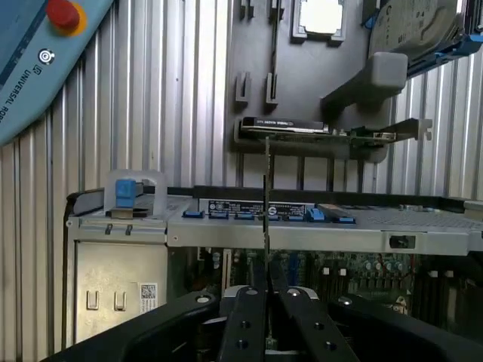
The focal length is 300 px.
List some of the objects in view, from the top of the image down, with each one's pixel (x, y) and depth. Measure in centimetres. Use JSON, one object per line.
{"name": "open metal server chassis", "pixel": [84, 219], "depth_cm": 21.1}
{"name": "open metal server chassis", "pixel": [241, 312], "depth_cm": 9.3}

